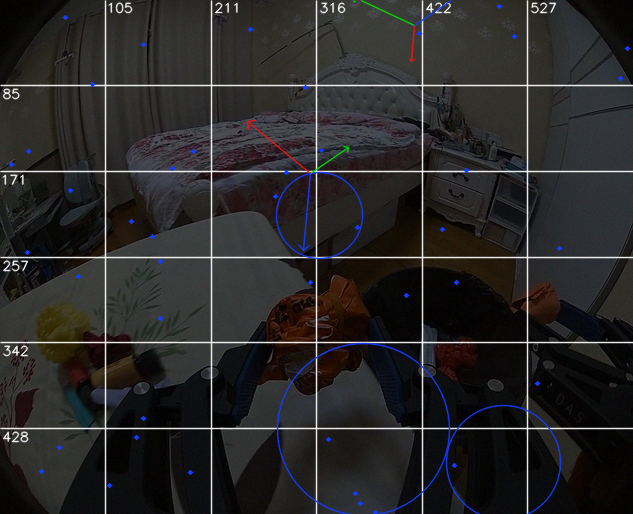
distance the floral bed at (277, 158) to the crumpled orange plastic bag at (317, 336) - 733 mm.
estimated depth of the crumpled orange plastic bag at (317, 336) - 98 mm.
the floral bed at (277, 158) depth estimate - 717 mm.
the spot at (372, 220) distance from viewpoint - 1349 mm.
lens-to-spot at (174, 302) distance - 219 mm.
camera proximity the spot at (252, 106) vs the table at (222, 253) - The table at (222, 253).
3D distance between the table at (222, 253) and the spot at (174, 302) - 91 mm.
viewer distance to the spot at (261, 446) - 123 mm.
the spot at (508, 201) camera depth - 1292 mm.
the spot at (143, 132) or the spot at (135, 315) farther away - The spot at (143, 132).
